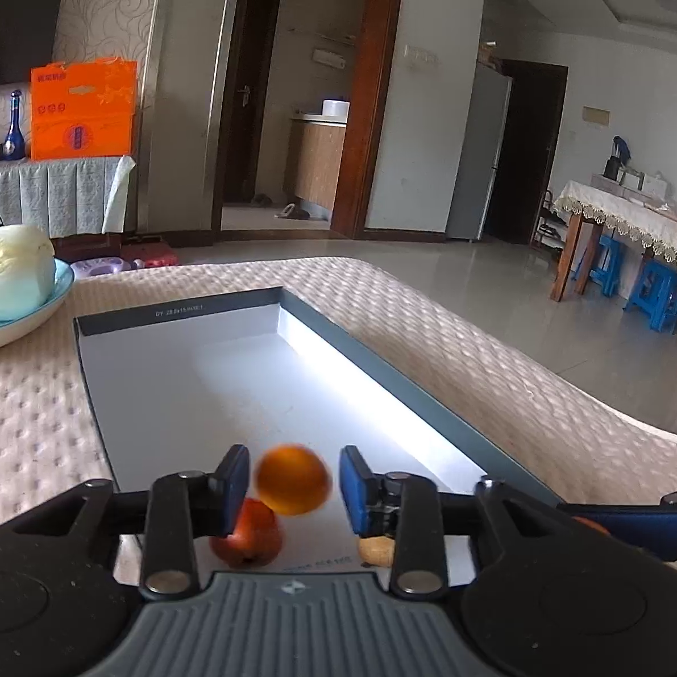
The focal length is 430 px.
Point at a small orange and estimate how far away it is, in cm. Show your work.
Position in the image: (291, 478)
Opposite edges: (256, 480), (330, 480)
Apparent size = 330 - 256 = 74 px
Real size ~ 2.7 cm
Distance = focal length * real size / apparent size = 430 * 2.7 / 74 = 15.7 cm
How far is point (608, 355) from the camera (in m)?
1.75
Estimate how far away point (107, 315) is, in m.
0.28
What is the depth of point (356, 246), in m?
2.58
